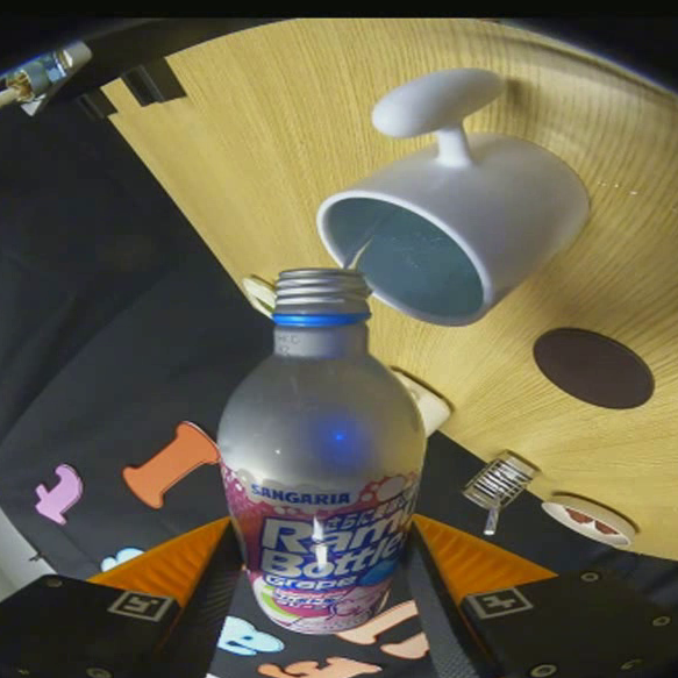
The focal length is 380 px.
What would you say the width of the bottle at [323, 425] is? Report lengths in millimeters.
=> ~57 millimeters.
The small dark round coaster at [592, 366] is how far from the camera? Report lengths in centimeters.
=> ~17.9 centimeters.
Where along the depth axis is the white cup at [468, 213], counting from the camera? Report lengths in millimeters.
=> ~80 millimeters.
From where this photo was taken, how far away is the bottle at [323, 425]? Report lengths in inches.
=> ~3.6 inches.
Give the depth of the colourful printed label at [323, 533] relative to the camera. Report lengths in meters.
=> ~0.097 meters.
